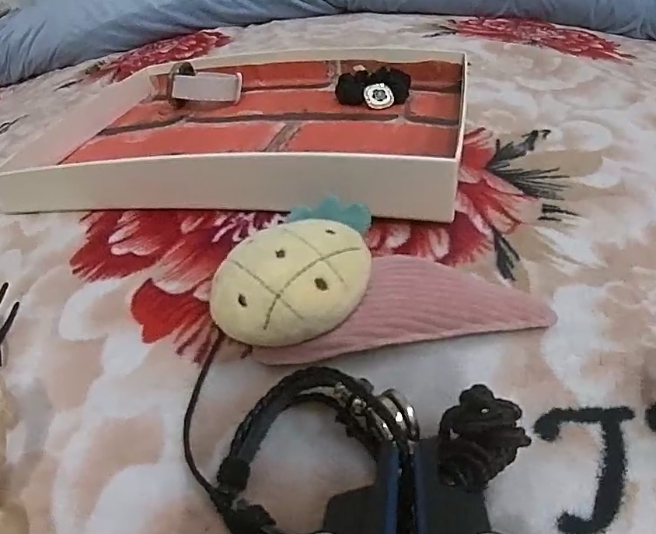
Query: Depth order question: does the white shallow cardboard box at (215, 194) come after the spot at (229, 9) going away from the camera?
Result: no
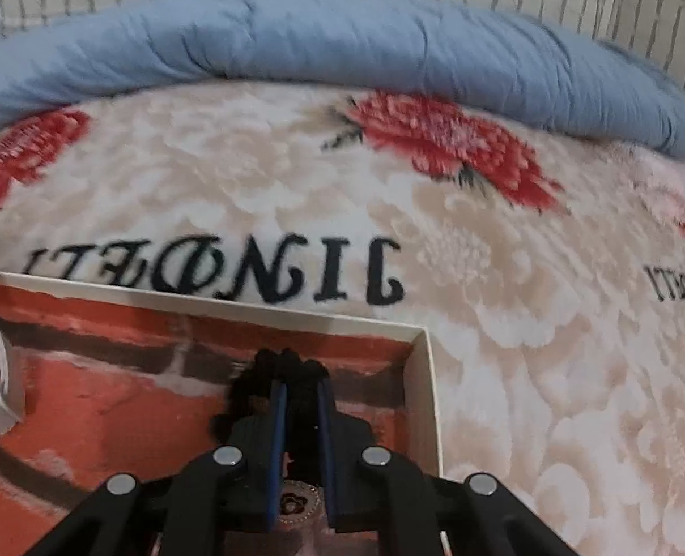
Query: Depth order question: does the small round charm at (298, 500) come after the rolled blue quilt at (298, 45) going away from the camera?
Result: no
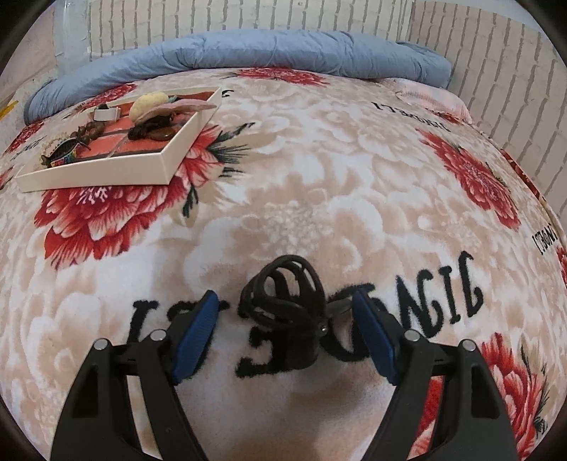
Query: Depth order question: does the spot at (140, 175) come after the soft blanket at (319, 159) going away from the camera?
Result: no
